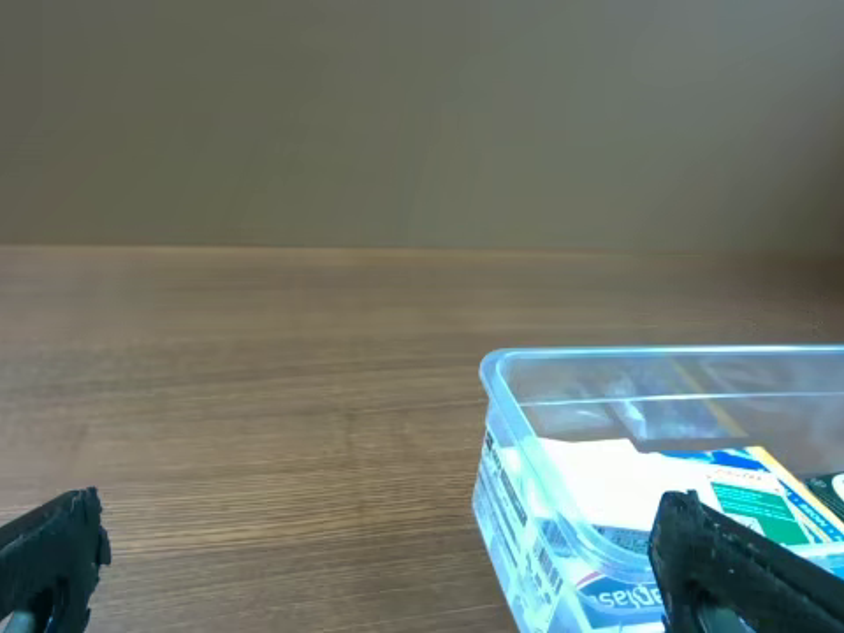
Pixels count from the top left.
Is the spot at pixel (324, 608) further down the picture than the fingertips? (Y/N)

Y.

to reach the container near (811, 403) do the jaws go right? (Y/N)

Y

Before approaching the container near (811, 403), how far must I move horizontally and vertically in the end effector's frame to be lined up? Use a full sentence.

In gripper coordinates, pointing the fingers straight at the container near (811, 403) calls for a shift of 0.259 m right and 0.123 m down.

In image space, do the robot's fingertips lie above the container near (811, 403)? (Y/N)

N.

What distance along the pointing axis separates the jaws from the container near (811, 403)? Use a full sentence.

The approach-axis offset between the TCP and the container near (811, 403) is 0.212 m.

